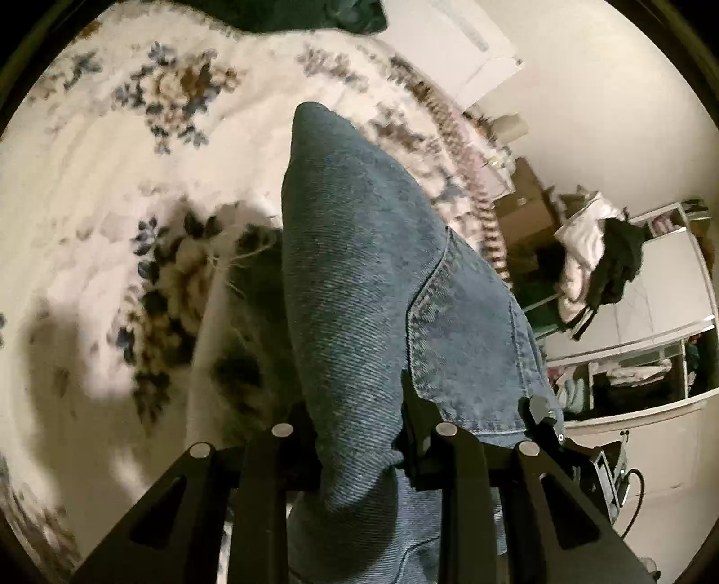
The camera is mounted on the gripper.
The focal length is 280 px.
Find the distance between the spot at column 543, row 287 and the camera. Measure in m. 1.507 m
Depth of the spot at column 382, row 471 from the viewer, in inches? 2.9 in
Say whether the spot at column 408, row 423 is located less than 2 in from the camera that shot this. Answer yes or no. no
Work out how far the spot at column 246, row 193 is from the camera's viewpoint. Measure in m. 0.257 m
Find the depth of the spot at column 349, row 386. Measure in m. 0.082 m
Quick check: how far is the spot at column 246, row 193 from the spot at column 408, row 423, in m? 0.271 m
